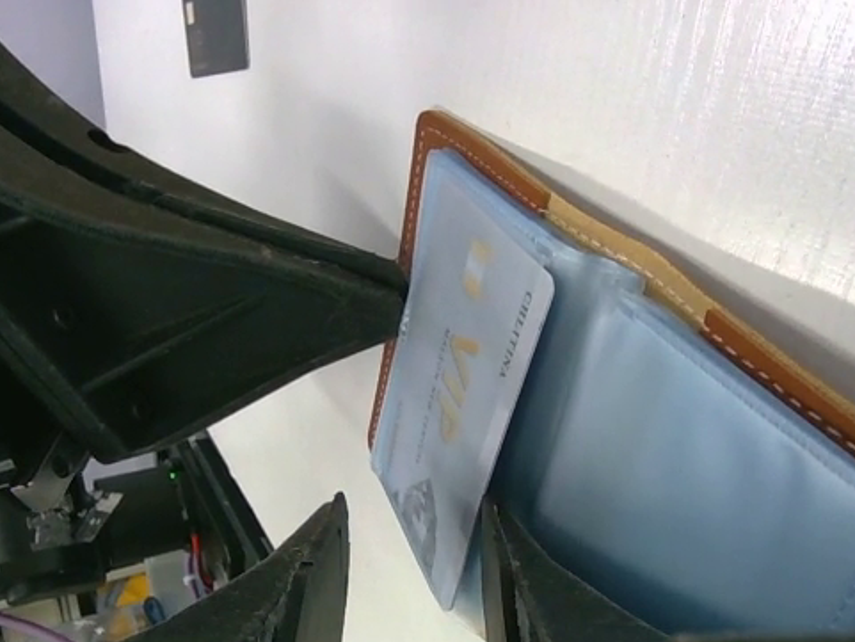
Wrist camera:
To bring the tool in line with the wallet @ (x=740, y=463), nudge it right.
